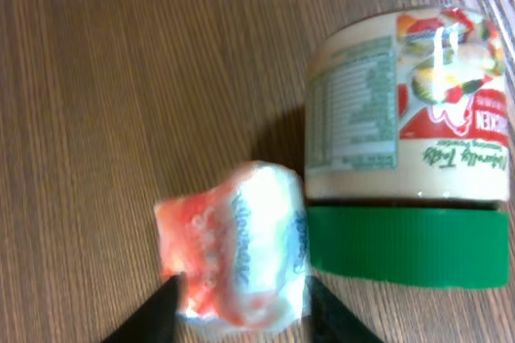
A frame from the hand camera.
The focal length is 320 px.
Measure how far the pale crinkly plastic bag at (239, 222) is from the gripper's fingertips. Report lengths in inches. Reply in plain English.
Straight-line range from the fingertips to the pale crinkly plastic bag at (239, 222): 0.9 inches.

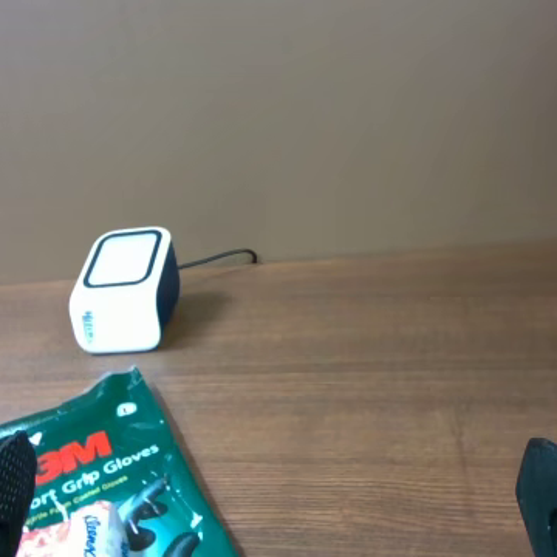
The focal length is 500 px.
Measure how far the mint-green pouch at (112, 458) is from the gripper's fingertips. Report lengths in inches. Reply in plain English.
Straight-line range from the fingertips to the mint-green pouch at (112, 458): 11.2 inches.

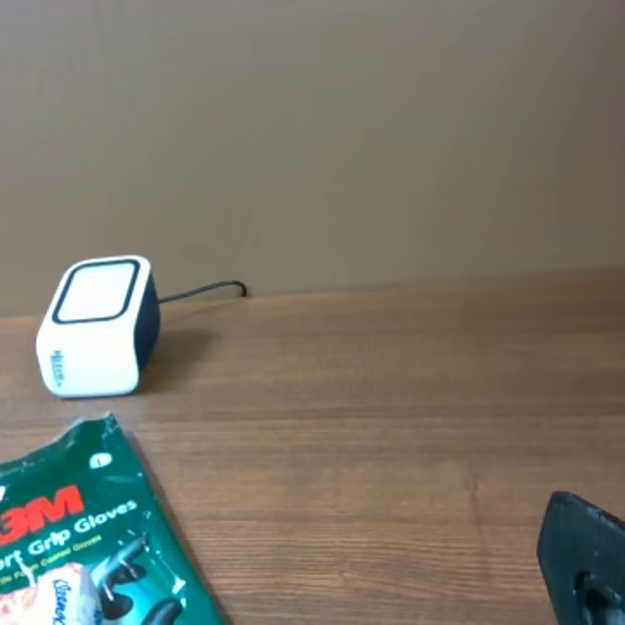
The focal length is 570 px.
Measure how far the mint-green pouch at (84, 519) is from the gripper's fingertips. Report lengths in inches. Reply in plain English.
Straight-line range from the fingertips to the mint-green pouch at (84, 519): 11.1 inches.

